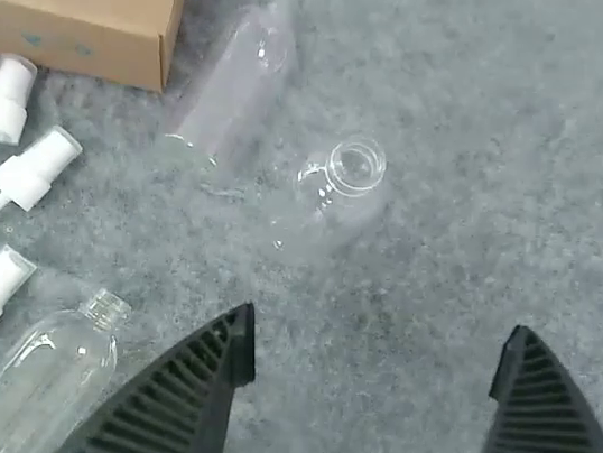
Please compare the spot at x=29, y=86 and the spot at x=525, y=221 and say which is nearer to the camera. The spot at x=29, y=86 is the nearer one.
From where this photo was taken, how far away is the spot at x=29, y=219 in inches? 10.3 inches.
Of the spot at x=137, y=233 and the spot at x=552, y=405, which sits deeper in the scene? The spot at x=137, y=233 is the more distant one.
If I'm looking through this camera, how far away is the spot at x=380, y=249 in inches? Estimated at 11.6 inches.
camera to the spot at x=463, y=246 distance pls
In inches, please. Roughly 12.1 inches.
